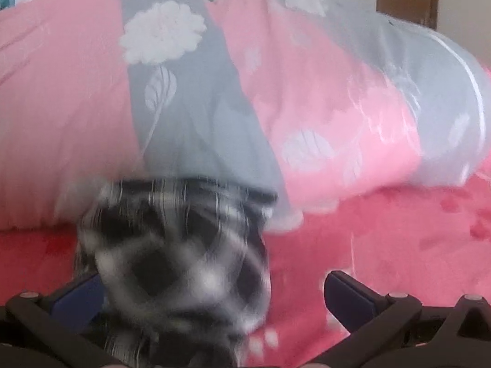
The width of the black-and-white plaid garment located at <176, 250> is 0.18 m.
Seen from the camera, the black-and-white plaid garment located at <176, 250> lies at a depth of 0.25 m.
